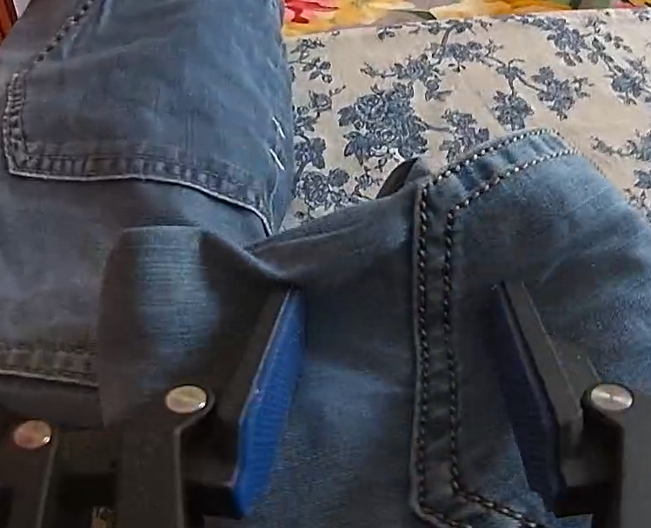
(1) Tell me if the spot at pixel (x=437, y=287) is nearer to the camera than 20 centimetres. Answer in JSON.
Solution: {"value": true}
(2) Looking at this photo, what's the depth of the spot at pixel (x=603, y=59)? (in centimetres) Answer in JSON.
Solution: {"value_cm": 32.1}
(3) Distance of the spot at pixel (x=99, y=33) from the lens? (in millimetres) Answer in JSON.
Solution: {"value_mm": 226}
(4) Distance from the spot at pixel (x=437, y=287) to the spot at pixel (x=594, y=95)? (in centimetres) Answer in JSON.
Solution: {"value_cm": 25.5}
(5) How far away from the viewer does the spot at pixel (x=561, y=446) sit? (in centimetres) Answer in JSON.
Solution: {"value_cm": 7.0}
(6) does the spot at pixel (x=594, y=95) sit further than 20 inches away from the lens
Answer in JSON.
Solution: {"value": false}
